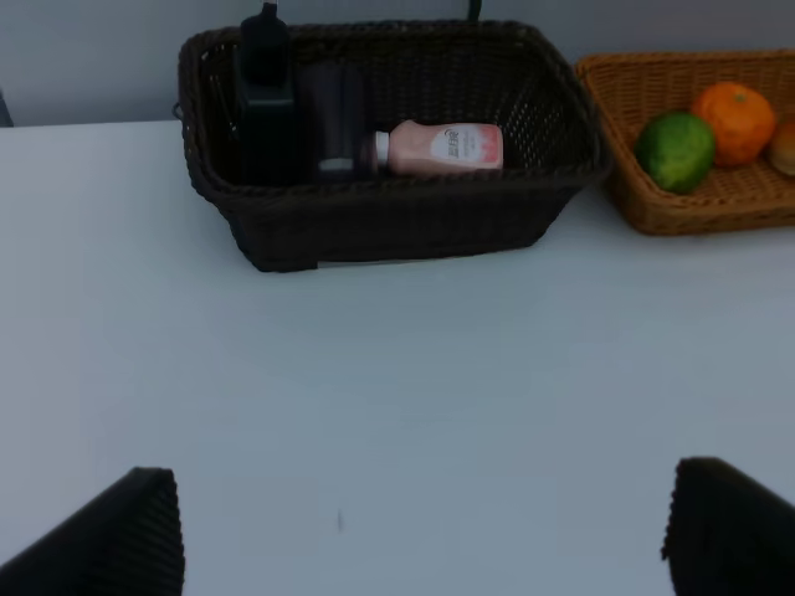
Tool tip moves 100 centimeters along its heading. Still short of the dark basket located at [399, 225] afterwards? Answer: no
